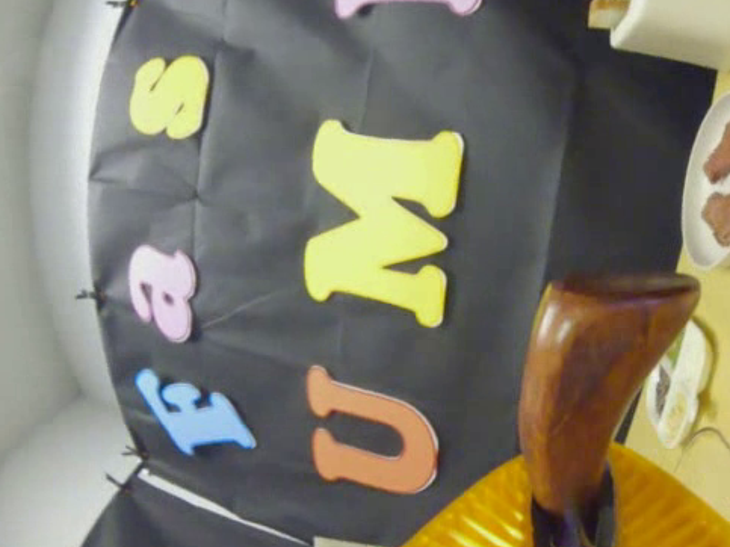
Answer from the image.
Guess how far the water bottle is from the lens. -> I can't tell, because I don't see any water bottle.
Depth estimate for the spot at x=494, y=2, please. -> 660 mm.
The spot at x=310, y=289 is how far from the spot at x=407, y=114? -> 411 mm.
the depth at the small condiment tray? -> 466 mm.
